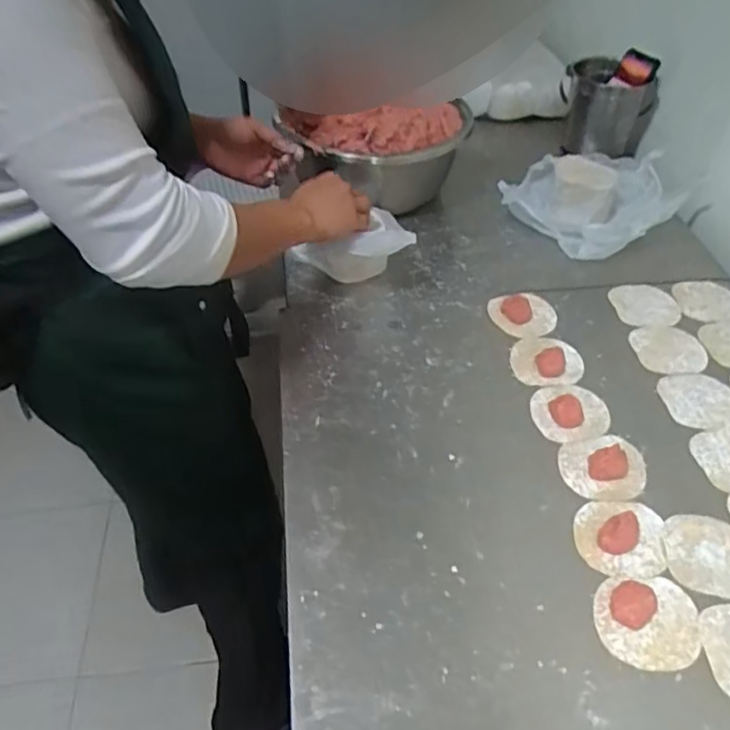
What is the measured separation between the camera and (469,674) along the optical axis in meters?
0.501

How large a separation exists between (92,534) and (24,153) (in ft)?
4.076

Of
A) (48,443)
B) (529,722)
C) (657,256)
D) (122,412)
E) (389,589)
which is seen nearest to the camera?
(529,722)

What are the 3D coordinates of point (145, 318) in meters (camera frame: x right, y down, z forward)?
(-0.223, -0.047, 0.651)

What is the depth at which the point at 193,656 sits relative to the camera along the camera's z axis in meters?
1.234

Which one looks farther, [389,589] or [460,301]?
[460,301]

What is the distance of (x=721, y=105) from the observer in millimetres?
895

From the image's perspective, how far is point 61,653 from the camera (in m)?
1.397

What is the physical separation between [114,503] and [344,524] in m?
1.099

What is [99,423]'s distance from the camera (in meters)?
0.764

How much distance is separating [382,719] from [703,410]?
1.531ft

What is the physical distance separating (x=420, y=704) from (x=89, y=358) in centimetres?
46.2

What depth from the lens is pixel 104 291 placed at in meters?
0.612

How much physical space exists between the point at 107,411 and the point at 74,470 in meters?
0.901

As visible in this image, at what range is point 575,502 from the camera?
0.613 metres

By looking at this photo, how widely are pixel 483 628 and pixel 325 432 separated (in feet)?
0.814

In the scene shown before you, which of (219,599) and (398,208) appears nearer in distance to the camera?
(398,208)

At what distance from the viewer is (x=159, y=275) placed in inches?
20.75

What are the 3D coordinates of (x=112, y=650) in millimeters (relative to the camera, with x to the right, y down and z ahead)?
(-494, 559, 1256)

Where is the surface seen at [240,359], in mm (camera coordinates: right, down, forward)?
(-170, -8, 872)

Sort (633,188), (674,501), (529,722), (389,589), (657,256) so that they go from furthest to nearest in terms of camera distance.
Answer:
1. (633,188)
2. (657,256)
3. (674,501)
4. (389,589)
5. (529,722)

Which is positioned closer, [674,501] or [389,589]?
[389,589]

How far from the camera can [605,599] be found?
21.36 inches
